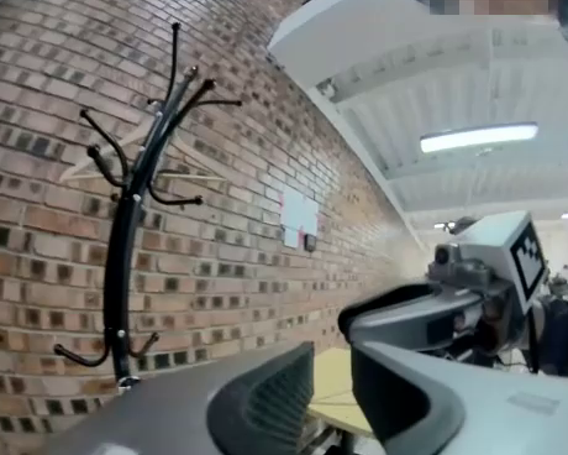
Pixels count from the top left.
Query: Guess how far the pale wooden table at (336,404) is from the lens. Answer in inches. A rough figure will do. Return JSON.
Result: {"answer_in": 19}
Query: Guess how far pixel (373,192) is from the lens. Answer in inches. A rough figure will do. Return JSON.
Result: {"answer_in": 80}
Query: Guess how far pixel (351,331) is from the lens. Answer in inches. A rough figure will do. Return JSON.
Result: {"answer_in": 4}
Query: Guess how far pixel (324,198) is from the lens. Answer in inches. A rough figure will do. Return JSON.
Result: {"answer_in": 48}
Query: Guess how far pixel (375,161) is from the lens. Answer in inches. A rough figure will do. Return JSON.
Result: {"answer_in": 91}
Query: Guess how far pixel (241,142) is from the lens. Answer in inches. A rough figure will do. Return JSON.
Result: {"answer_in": 32}
